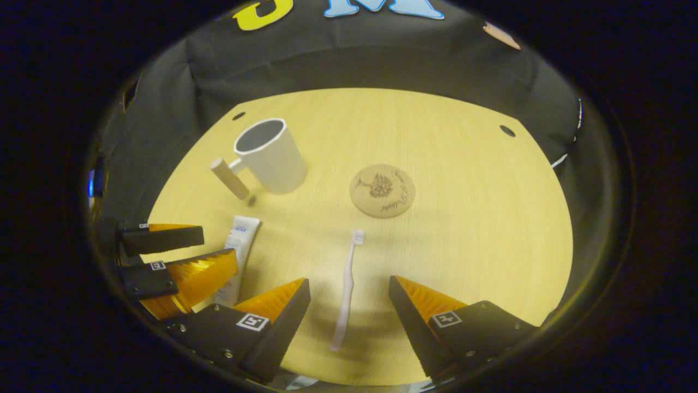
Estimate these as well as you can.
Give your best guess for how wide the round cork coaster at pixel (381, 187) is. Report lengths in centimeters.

approximately 10.0 cm

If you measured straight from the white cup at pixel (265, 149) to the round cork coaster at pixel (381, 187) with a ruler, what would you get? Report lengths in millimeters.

approximately 178 mm

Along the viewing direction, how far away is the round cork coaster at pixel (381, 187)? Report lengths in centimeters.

approximately 27.0 cm

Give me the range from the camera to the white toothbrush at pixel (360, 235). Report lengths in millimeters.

approximately 230 mm

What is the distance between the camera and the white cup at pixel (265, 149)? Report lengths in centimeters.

approximately 18.8 cm

